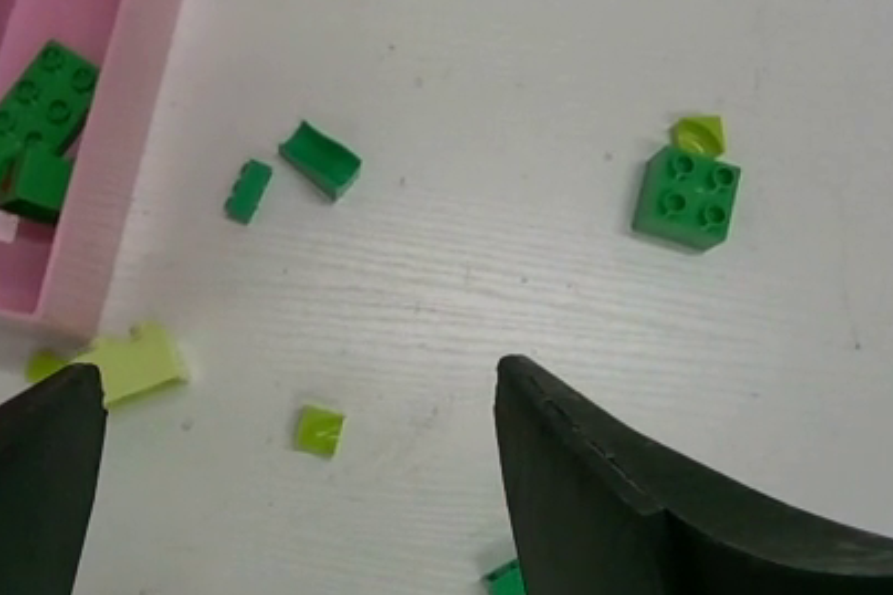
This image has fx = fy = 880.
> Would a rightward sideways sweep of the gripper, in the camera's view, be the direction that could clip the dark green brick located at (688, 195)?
yes
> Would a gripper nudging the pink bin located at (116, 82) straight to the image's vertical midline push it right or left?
right
